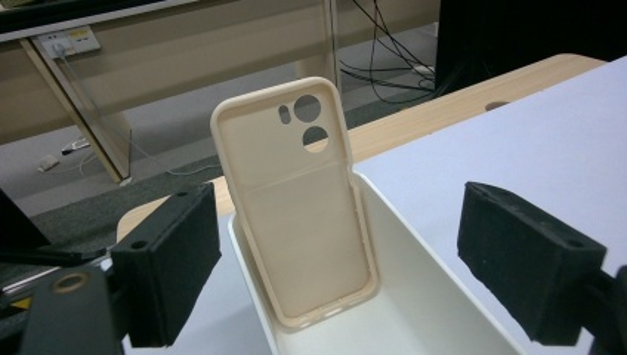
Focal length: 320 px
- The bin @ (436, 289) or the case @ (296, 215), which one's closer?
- That would be the bin.
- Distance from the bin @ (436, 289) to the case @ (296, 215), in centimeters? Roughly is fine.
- Estimated: 10 cm.
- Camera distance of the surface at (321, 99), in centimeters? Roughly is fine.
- Roughly 21 cm from the viewpoint.
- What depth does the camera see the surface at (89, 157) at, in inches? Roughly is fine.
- About 68 in.
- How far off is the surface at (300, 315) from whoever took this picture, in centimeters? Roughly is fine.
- The depth is 24 cm.
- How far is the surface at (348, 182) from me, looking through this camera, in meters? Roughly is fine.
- Its depth is about 0.23 m.
